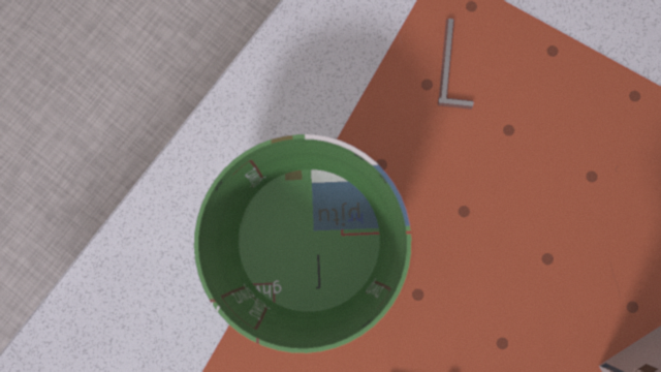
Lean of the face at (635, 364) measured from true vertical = 0°
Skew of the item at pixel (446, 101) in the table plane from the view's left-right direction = 84°
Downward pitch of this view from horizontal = 85°
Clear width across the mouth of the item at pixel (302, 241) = 4 inches
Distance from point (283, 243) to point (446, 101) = 5 inches
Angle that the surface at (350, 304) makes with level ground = 82°
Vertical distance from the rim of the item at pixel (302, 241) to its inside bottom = 3 inches
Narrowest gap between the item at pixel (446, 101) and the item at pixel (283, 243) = 3 inches
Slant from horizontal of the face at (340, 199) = 0°
